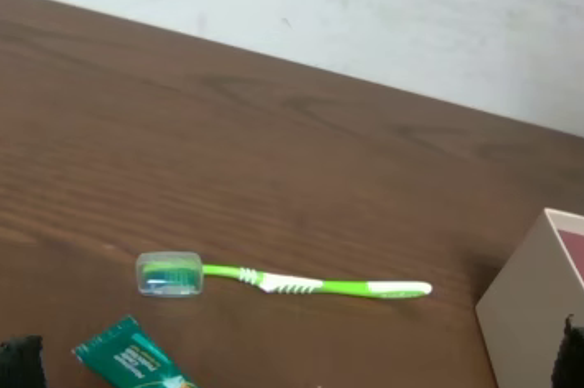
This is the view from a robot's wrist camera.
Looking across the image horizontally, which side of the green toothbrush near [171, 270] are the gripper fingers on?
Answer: Right
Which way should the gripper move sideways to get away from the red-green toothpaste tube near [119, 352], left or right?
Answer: Right
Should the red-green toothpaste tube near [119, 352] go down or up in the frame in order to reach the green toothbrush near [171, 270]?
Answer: Up
